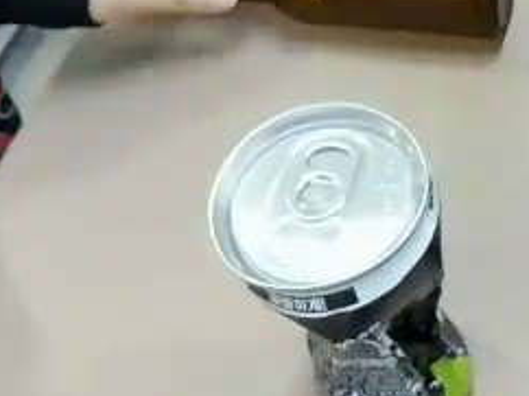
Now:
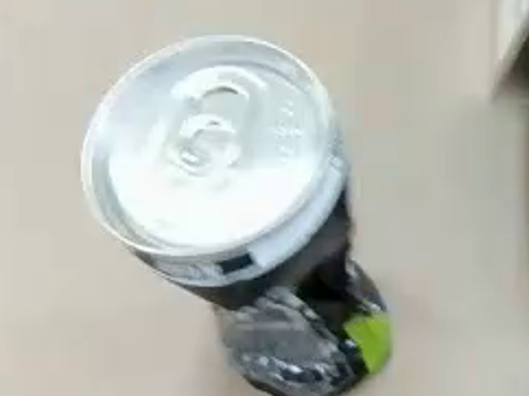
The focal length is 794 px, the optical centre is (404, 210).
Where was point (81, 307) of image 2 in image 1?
[184, 344]
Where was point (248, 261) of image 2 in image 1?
[348, 295]
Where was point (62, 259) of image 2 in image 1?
[167, 299]
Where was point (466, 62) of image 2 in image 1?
out of view
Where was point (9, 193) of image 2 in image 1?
[118, 236]
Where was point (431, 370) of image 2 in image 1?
out of view
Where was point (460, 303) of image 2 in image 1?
out of view
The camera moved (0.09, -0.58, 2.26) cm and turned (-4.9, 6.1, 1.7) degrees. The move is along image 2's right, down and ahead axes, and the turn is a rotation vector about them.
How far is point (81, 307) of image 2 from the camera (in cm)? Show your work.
Same point in image 1: (184, 344)
Lens distortion: too large to triangulate
Depth by eye ≈ 28.2 cm
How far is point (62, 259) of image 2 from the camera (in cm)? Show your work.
Same point in image 1: (167, 299)
Lens distortion: too large to triangulate
Depth by eye ≈ 29.3 cm
